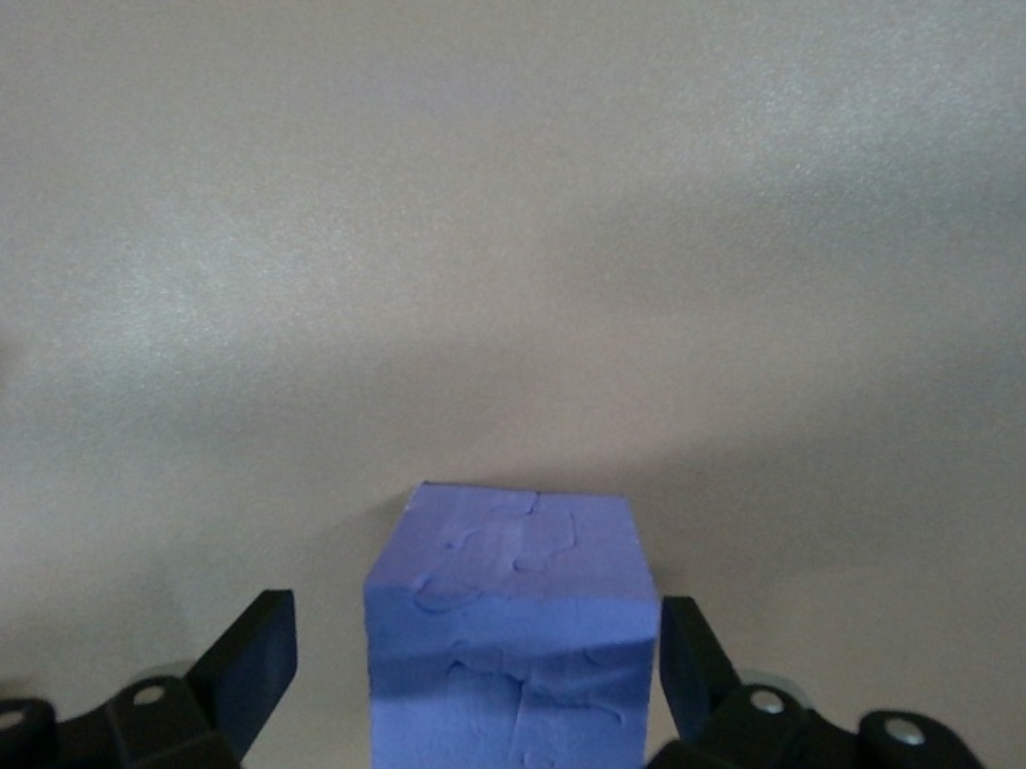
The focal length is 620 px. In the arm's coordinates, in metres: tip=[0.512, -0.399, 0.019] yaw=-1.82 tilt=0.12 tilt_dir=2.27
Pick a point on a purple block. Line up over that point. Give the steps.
Purple block: pixel (513, 616)
Going straight down, the gripper lands at: (479, 625)
Gap right in the image ~ 0.012 m
Gap up in the image ~ 0.023 m
Image right, in the arm's axes = (cos(yaw), sin(yaw)) = (cos(-1.82), sin(-1.82)) = (-0.247, -0.969)
Image up, in the arm's axes = (-sin(yaw), cos(yaw)) = (0.969, -0.247)
Move = gap right * image right + gap up * image up = 0.012 * (-0.247, -0.969) + 0.023 * (0.969, -0.247) = (0.019, -0.017) m
Goal = tip + move = (0.512, -0.399) + (0.019, -0.017) = (0.531, -0.416) m
Length of the move = sqrt(0.019**2 + (-0.017)**2) = 0.025 m
Lined up before the move (within 0.02 m)? 0.025 >= 0.02, so no
